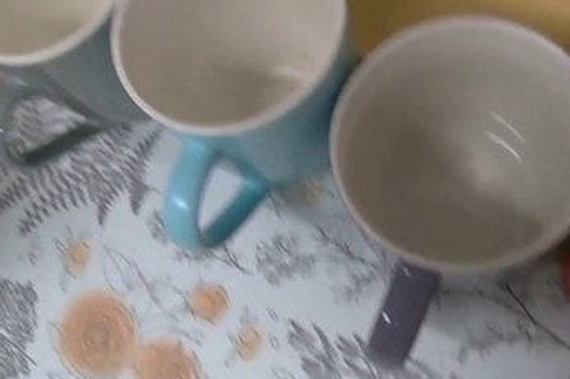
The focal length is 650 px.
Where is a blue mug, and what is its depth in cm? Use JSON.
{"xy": [232, 47], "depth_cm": 28.0}
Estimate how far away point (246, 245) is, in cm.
30.6
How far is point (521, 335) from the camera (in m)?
0.269
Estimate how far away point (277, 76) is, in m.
0.308
